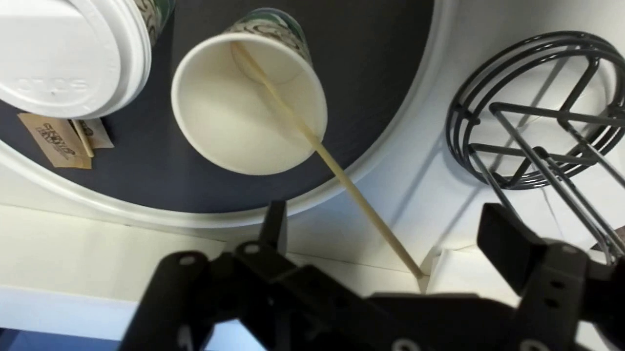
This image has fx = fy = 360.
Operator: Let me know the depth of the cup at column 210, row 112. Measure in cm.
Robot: approx. 21.2cm
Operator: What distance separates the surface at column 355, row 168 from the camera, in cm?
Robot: approx. 37.3cm
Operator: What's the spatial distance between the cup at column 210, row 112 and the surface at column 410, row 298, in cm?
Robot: approx. 16.2cm
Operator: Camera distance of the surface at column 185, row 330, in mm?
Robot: approx. 82mm
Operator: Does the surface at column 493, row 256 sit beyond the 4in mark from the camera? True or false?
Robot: true
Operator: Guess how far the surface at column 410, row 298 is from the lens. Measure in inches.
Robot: approx. 3.8in
